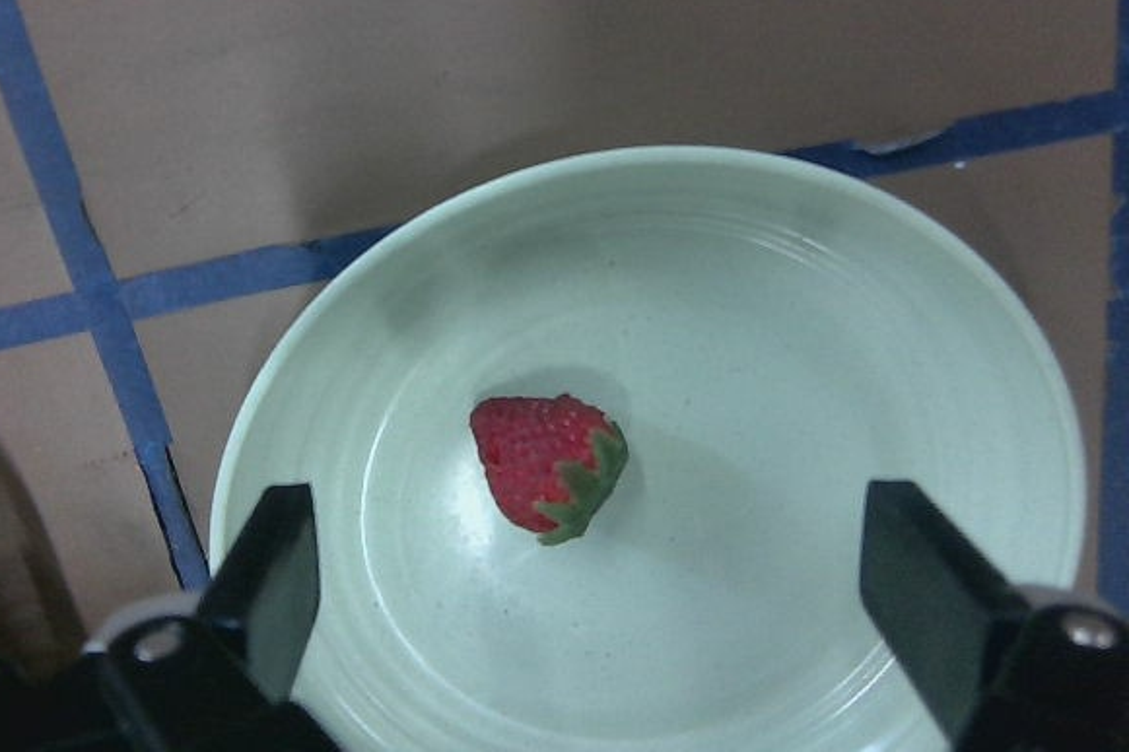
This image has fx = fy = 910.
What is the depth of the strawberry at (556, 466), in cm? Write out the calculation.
True span ≈ 3.4 cm
Opposite edges: (473, 411), (603, 498)
Apparent span = √((603 - 473)² + (498 - 411)²) = 156 px
Distance = focal length × true span / apparent span = 910 × 3.4 / 156 = 19.8 cm
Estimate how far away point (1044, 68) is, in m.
0.198
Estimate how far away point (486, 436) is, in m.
0.195
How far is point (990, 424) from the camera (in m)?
0.207
